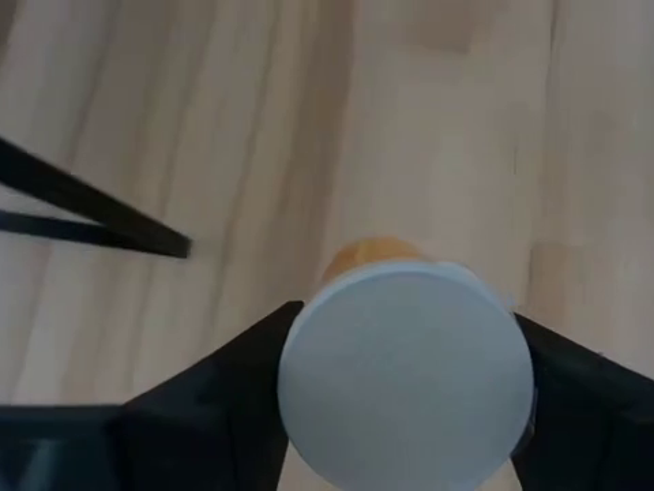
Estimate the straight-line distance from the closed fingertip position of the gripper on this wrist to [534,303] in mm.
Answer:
146

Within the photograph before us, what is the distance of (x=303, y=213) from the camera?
0.238 m

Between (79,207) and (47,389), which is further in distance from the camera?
(47,389)

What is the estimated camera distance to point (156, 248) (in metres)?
0.215

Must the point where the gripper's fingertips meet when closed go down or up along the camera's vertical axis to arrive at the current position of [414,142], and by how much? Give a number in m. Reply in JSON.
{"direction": "up", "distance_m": 0.077}

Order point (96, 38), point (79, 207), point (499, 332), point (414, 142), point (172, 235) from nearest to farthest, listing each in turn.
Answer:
point (499, 332) < point (79, 207) < point (172, 235) < point (414, 142) < point (96, 38)

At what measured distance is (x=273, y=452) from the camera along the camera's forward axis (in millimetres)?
79

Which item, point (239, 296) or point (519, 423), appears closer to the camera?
point (519, 423)

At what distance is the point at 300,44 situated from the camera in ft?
0.841

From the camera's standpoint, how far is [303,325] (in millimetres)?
74

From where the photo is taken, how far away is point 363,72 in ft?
0.824

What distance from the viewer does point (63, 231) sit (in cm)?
24.3

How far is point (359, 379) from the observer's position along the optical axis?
0.073 metres

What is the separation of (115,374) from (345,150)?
6.52 inches

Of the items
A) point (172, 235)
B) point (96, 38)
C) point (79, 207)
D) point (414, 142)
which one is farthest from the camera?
point (96, 38)

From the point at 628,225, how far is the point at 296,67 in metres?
0.204

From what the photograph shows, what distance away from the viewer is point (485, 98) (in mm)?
245

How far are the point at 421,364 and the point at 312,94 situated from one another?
0.680 ft

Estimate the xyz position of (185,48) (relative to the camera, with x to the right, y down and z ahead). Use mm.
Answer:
(-81, -113, 260)

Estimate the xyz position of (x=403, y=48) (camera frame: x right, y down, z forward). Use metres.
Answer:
(0.045, -0.114, 0.253)

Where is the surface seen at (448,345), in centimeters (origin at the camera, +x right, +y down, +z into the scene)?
(2.1, 1.7, 7.3)

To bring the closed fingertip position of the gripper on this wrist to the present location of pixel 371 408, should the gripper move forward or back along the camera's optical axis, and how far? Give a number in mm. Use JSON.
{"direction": "back", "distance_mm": 34}

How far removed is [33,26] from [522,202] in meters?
0.297

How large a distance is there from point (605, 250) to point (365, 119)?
14.8cm

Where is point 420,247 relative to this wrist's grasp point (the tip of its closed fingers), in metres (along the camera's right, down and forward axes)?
(0.032, -0.019, 0.122)

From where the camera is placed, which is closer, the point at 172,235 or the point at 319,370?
the point at 319,370

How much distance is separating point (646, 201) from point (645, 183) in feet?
0.034
